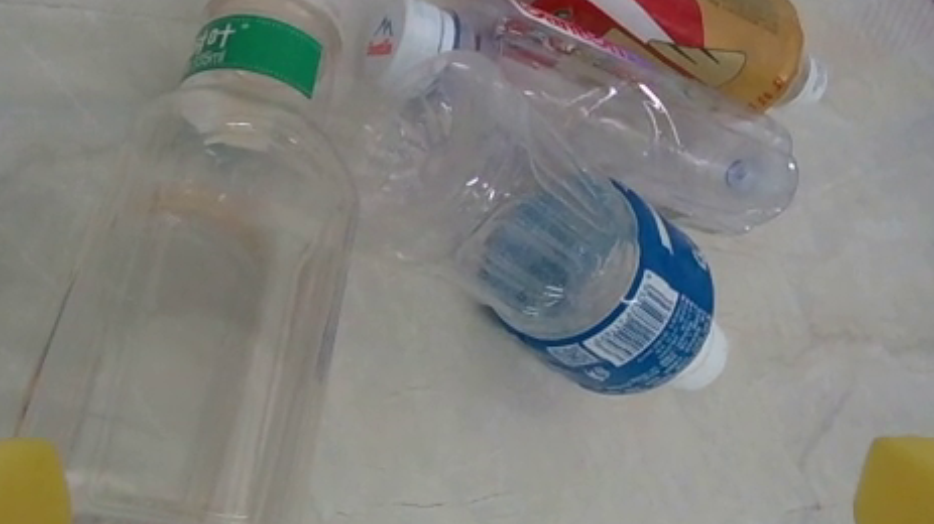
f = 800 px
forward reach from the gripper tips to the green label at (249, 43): 0.132 m
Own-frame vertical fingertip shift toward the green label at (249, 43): Up
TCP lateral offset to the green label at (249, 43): Left by 0.054 m
